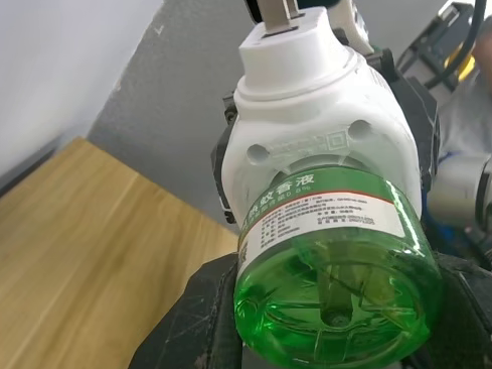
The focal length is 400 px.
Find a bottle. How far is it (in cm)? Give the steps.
Position in the image: (339, 286)
Endpoints: (238, 270), (438, 270)
Size in the image = 438 − 238 = 200 px
Real size ≈ 3.7 cm
Distance = focal length × real size / size in the image = 400 × 3.7 / 200 = 7.4 cm
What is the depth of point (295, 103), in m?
0.094
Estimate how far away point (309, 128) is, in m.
0.097
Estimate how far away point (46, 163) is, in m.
0.416
